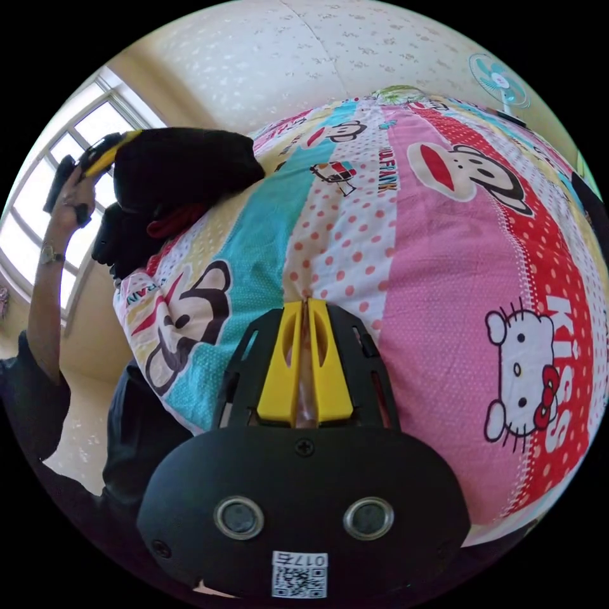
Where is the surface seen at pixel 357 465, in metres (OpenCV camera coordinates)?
(0.015, 0.045, 0.039)

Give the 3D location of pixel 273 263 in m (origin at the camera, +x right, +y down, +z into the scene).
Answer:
(-0.031, -0.045, 0.161)

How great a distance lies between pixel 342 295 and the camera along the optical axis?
12.4 cm

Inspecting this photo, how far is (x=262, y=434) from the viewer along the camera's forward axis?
0.047 meters

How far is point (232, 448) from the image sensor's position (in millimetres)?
42

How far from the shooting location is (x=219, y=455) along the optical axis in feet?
0.130

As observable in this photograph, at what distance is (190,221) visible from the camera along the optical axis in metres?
0.302

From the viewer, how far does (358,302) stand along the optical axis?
118 millimetres

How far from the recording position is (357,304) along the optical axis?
0.387ft

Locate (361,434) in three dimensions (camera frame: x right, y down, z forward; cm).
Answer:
(1.8, 3.8, 4.7)

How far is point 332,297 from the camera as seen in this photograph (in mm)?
128

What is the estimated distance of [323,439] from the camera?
46 millimetres

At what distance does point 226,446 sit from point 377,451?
46 millimetres
